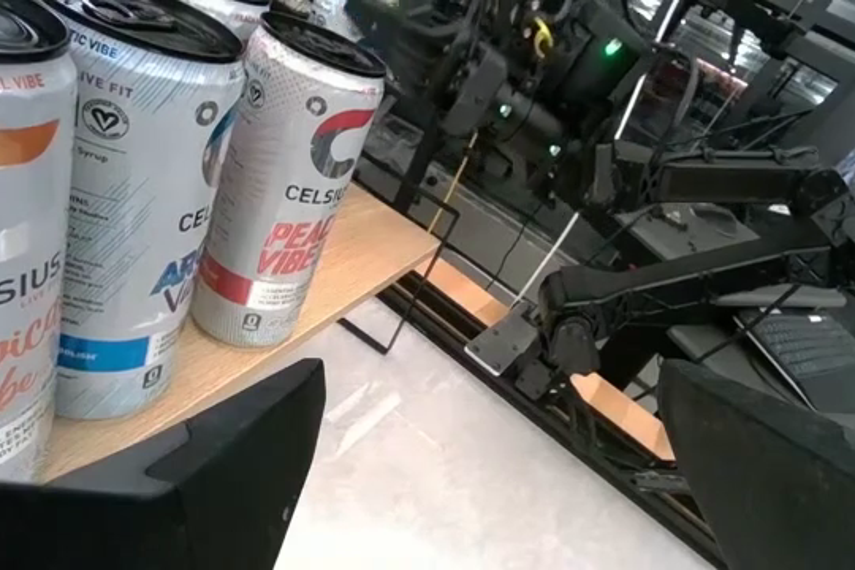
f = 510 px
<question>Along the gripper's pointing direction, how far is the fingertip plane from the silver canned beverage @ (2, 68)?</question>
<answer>1.0 cm</answer>
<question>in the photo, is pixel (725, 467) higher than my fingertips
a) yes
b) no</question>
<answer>b</answer>
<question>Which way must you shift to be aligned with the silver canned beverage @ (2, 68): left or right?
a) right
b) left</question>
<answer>b</answer>
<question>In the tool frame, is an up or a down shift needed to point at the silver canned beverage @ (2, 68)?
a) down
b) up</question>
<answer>b</answer>
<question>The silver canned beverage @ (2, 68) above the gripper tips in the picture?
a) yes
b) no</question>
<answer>a</answer>
